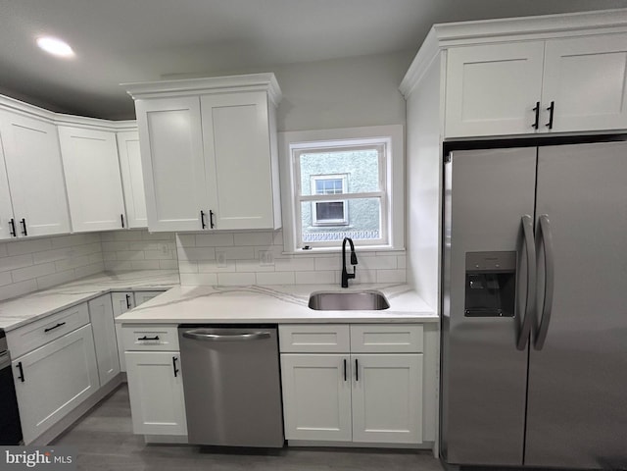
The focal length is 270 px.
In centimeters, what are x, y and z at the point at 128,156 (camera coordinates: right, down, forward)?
(-174, -74, 253)

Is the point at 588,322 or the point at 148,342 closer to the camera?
the point at 588,322

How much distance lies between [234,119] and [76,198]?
1.65 m

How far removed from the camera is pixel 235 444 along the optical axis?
5.47 feet

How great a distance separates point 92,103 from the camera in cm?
256

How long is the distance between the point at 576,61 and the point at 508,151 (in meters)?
0.57

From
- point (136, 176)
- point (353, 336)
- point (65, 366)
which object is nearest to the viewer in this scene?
point (353, 336)

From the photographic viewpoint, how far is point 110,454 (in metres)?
1.77

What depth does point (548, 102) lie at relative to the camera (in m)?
1.37

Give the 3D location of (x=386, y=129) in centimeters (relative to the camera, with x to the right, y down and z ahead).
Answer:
(55, -80, 204)

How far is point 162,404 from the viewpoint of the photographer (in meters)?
1.72

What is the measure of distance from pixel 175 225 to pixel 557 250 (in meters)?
2.30

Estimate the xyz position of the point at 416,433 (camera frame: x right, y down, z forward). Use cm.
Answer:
(63, 120, 163)

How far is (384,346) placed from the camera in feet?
5.17

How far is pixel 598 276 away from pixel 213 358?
2.10m

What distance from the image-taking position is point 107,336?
2293 mm

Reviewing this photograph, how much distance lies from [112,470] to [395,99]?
311 cm

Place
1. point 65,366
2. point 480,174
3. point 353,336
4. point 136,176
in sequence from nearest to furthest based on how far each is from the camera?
point 480,174
point 353,336
point 65,366
point 136,176

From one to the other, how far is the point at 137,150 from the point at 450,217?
271cm

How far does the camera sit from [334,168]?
226 centimetres

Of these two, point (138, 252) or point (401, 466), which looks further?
point (138, 252)

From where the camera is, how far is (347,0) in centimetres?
144

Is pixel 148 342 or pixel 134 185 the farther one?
pixel 134 185
